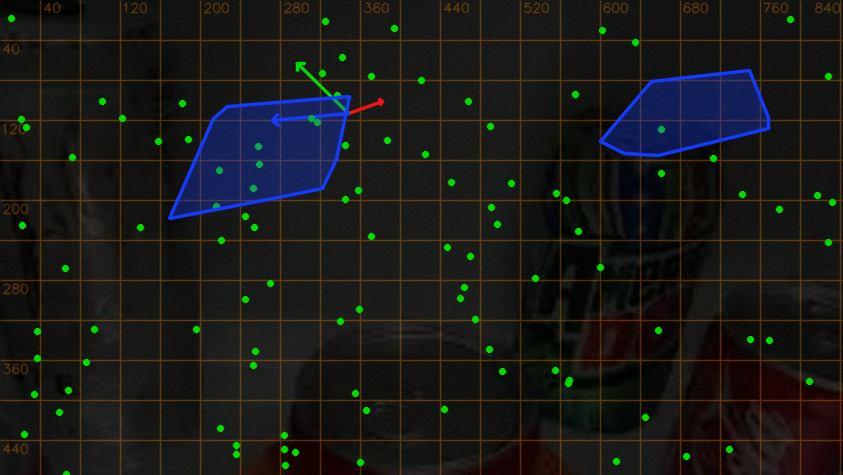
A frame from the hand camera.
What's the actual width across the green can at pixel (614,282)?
I'd estimate 0.058 meters.
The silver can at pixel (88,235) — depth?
Approximately 0.236 meters.
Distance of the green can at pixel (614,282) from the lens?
Around 0.282 meters.
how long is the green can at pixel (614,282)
around 0.122 meters
